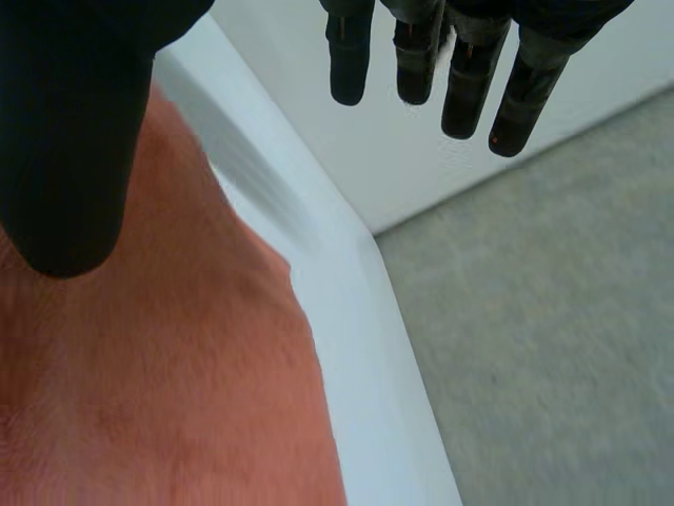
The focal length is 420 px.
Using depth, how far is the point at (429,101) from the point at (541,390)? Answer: Estimated: 18.0 in.
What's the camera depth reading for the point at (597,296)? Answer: 22.9 in.
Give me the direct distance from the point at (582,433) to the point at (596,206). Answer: Close to 14.0 in.
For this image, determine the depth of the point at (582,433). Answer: 19.7 in from the camera.
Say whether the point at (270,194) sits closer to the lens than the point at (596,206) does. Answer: yes
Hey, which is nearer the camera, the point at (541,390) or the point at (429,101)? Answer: The point at (541,390) is in front.
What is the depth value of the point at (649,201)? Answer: 24.5 in or so.
